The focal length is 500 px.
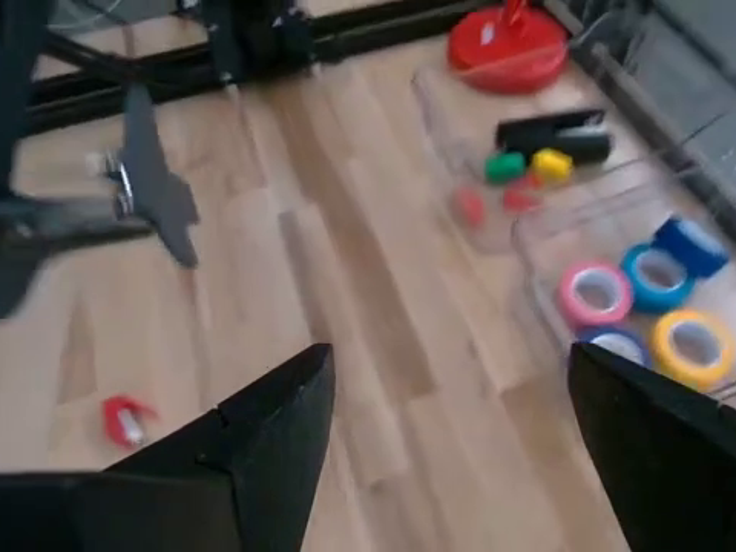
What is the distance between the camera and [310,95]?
622 millimetres

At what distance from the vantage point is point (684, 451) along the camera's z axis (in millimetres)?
64

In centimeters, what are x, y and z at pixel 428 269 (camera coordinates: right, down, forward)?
(5.9, -0.7, 47.2)

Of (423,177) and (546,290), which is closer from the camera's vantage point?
(546,290)

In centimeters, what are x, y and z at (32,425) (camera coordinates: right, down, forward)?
(-27.4, 12.3, 42.9)

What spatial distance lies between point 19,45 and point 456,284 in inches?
15.09

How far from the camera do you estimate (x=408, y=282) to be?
0.466 meters

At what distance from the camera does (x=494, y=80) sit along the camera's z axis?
22.88 inches

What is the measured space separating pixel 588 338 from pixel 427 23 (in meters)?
0.493

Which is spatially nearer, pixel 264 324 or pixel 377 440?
pixel 377 440

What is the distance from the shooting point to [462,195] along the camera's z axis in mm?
500

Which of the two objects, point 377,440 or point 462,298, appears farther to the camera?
point 462,298

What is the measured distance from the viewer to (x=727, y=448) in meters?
0.058

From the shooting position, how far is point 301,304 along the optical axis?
1.526ft

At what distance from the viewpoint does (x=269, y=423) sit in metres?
0.071

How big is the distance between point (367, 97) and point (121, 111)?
30.4 centimetres

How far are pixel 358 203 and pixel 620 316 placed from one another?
277 mm

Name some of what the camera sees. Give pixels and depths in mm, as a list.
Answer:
- black stapler (554,137): 502 mm
